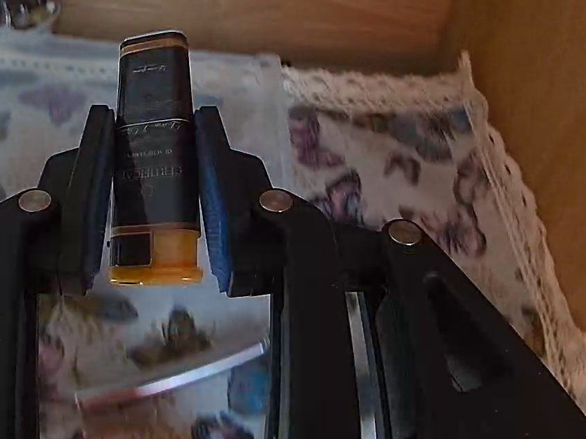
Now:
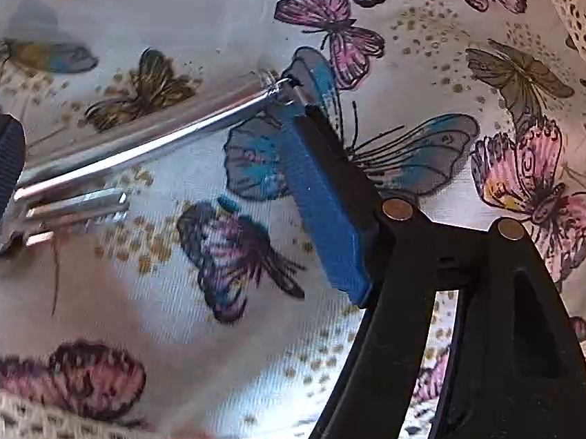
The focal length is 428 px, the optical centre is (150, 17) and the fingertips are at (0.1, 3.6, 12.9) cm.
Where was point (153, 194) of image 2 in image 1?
[175, 410]
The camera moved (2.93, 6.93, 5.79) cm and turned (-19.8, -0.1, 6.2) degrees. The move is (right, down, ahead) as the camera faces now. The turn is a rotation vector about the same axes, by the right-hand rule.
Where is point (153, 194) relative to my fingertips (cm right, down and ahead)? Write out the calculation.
Same point in image 1: (175, 410)
Lens distortion: too large to triangulate
Depth ≈ 14.0 cm
Right of the camera ≈ 0.1 cm
Down from the camera ≈ 6.2 cm
From the fingertips = (right, down, depth) - fingertips = (0.1, 6.2, 14.0) - (0.1, 3.6, 12.9) = (0.0, 2.6, 1.1) cm
Between the fingers? no
